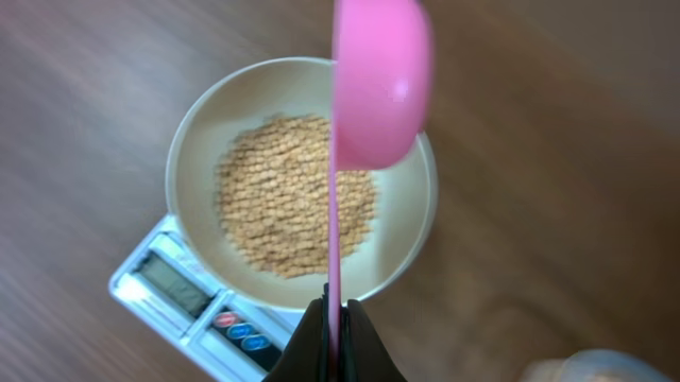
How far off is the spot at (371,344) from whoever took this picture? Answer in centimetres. 6.8
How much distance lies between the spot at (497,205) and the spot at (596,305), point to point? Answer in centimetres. 13.9
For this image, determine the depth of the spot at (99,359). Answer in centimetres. 26.1
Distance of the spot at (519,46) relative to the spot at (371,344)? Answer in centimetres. 45.2
